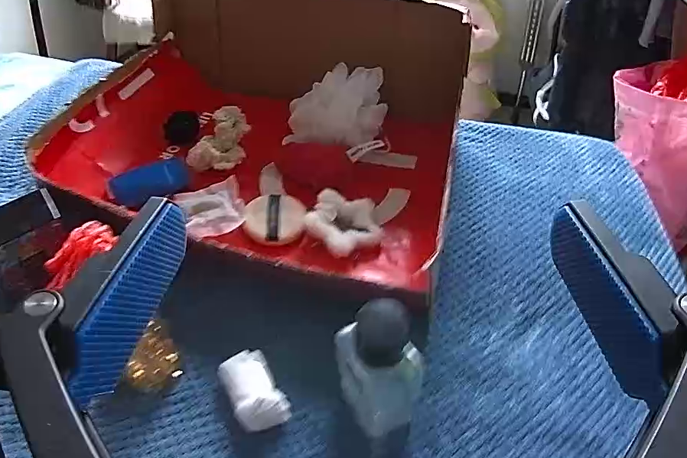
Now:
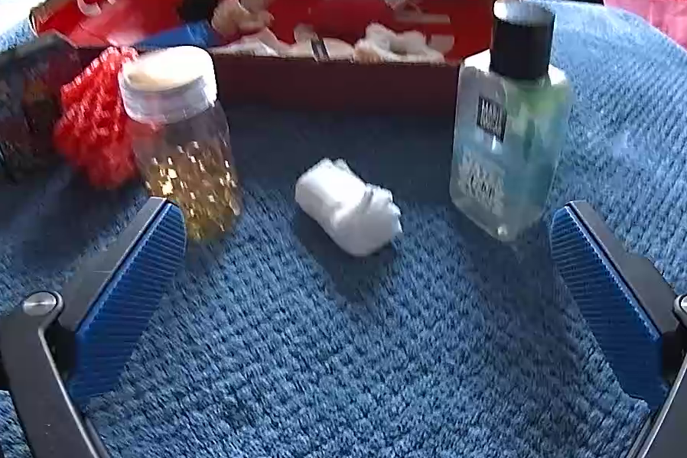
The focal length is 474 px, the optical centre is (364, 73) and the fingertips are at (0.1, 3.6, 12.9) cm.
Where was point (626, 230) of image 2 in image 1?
[476, 447]
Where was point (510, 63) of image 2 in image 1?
[372, 353]
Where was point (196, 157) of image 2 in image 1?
[148, 336]
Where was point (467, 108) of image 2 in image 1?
[343, 358]
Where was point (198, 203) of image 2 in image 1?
[145, 372]
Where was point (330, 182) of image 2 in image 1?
[243, 374]
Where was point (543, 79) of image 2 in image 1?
[400, 362]
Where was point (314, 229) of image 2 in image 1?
[227, 404]
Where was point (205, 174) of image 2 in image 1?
[153, 351]
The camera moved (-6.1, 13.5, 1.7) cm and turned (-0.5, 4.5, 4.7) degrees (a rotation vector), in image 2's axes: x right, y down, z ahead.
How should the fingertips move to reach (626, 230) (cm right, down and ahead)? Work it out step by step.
In image 1: (476, 447)
Lens distortion: too large to triangulate
Depth ≈ 19.7 cm
Right of the camera ≈ 12.8 cm
Down from the camera ≈ 7.7 cm
Offset = (right, down, depth) − fingertips = (12.8, 7.7, 19.7) − (0.1, 3.6, 12.9) = (12.7, 4.1, 6.8) cm
Would closing now pinch that exact spot? no
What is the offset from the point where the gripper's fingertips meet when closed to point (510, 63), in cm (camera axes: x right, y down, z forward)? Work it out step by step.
In image 1: (372, 353)
Lens distortion: too large to triangulate
Depth ≈ 17.7 cm
Right of the camera ≈ 5.6 cm
Down from the camera ≈ -0.4 cm
Offset = (right, down, depth) − fingertips = (5.6, -0.4, 17.7) − (0.1, 3.6, 12.9) = (5.5, -4.0, 4.8) cm
Would closing now pinch that exact spot? no
